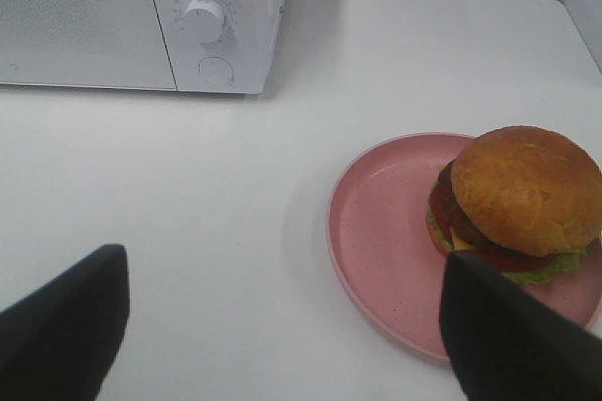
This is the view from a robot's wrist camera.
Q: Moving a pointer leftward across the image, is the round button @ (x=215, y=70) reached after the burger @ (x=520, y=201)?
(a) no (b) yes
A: (b)
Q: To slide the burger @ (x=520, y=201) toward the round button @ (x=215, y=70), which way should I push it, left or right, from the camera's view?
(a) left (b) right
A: (a)
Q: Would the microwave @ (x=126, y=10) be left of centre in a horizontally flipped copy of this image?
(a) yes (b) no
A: (b)
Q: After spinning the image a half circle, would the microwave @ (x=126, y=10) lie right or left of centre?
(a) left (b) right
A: (b)
